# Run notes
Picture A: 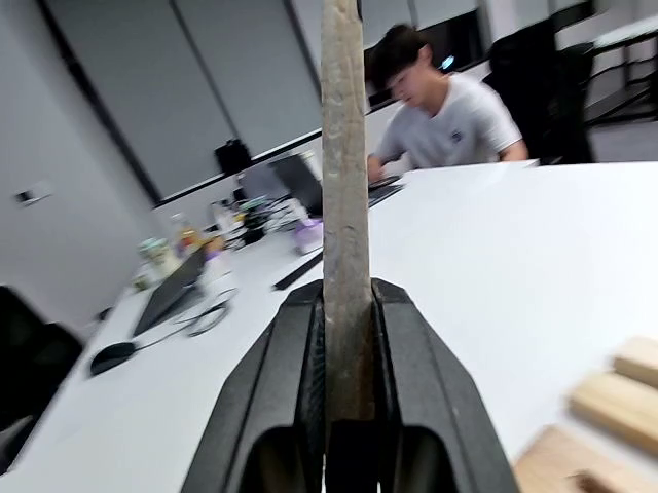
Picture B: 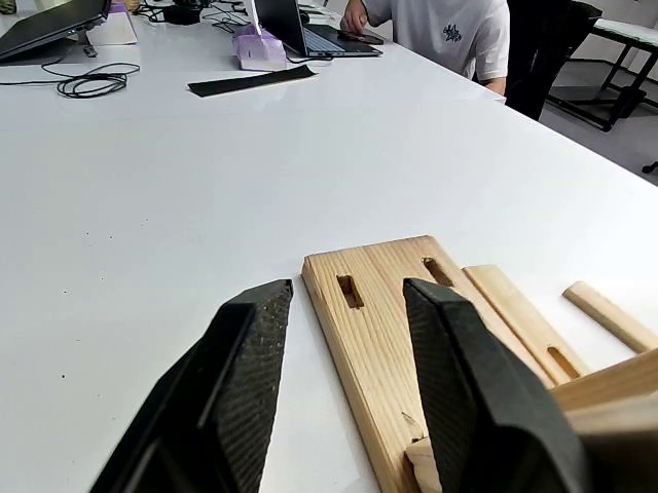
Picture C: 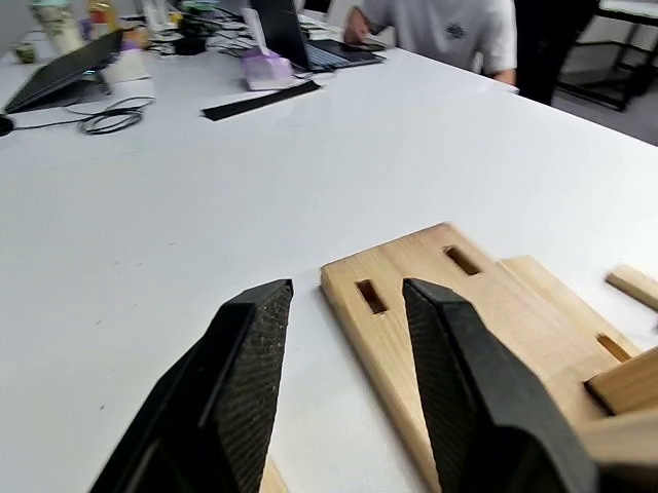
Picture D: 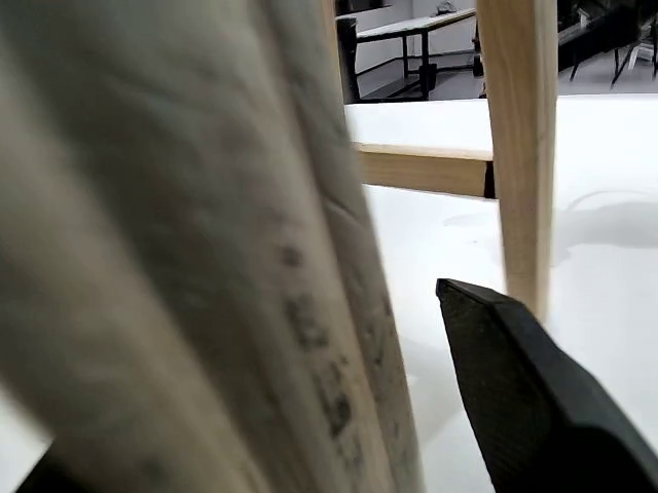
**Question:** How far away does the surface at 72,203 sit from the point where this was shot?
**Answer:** ~0.036 m

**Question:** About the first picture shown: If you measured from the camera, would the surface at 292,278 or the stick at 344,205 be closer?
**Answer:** the stick at 344,205

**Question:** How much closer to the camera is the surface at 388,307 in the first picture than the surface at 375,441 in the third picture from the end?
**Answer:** 0.096 m

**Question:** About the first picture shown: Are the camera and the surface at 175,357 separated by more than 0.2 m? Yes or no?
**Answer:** yes

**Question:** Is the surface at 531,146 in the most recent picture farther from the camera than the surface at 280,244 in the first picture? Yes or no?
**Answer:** no

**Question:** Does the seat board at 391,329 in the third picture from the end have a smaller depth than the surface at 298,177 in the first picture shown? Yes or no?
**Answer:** yes

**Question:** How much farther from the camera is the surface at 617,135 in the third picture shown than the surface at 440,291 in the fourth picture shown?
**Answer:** 0.472 m

